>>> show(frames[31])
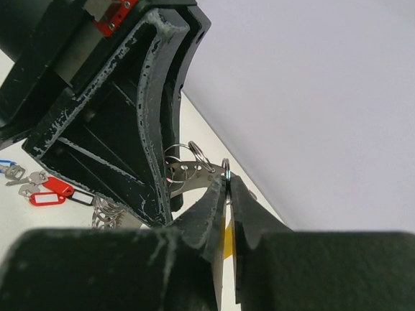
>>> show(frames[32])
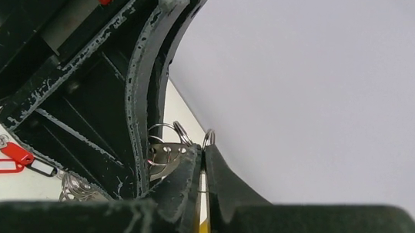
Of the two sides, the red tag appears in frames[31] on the left.
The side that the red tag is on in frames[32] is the left.
